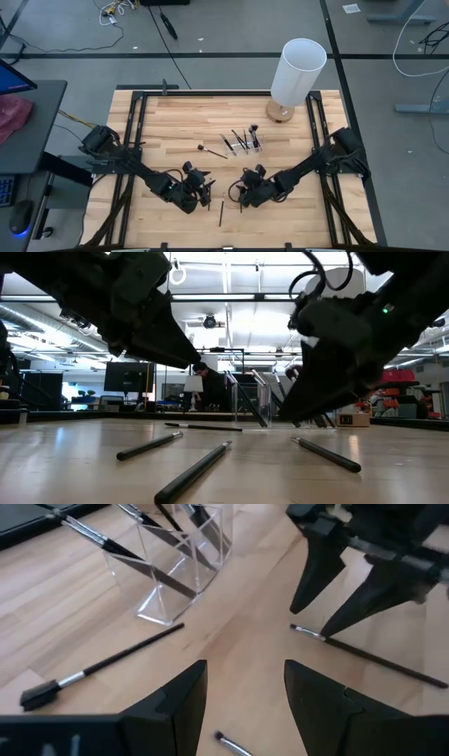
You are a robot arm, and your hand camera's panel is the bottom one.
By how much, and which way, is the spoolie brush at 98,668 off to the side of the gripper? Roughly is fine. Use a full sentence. The lateral offset of the spoolie brush at 98,668 from the gripper fingertips is 13 centimeters to the left.
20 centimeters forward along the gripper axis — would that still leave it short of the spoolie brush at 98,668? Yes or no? no
